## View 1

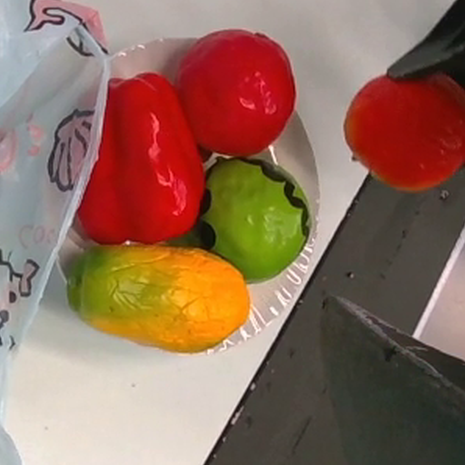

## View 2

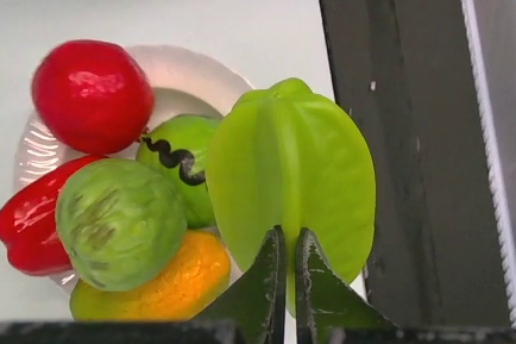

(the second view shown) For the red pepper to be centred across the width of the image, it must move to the right.
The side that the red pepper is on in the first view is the left.
